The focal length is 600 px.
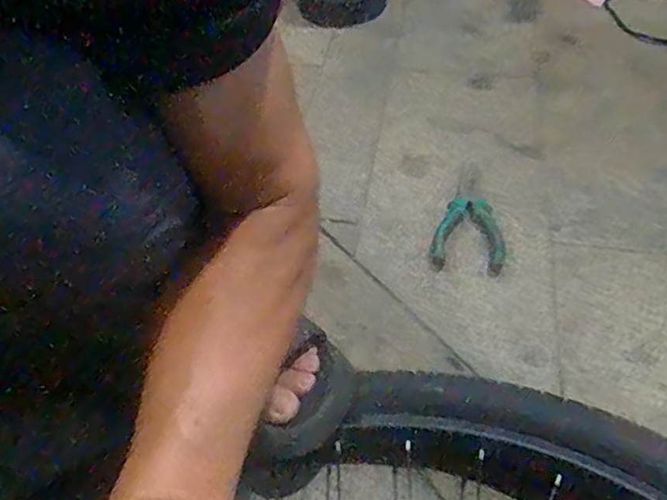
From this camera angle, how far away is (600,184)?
69.5 centimetres

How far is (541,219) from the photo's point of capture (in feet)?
2.139

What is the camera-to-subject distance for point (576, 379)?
0.537m

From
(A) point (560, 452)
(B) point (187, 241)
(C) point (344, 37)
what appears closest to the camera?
(B) point (187, 241)

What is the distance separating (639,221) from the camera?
0.661 meters

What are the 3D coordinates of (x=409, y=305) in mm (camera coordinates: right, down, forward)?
(74, 54, 591)

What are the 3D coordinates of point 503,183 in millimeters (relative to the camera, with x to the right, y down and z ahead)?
(193, -75, 692)

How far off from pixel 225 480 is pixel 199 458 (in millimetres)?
18

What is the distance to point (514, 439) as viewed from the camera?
0.456 m

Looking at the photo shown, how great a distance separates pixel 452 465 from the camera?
1.515ft

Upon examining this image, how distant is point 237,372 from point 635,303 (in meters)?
0.444

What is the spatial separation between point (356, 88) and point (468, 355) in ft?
1.359

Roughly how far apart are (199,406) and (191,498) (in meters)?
0.039

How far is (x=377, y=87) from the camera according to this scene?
0.817m

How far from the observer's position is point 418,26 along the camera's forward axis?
923 mm

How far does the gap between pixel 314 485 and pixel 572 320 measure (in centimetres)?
28.7

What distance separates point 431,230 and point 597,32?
479 millimetres

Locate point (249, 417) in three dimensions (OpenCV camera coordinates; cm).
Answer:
(-4.2, 8.3, 29.3)

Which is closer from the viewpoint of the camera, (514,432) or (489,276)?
(514,432)

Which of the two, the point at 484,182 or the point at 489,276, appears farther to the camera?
the point at 484,182

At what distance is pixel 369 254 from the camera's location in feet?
2.064

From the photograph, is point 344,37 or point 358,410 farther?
point 344,37

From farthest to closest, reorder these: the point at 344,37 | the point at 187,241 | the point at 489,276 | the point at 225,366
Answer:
the point at 344,37 > the point at 489,276 > the point at 187,241 > the point at 225,366
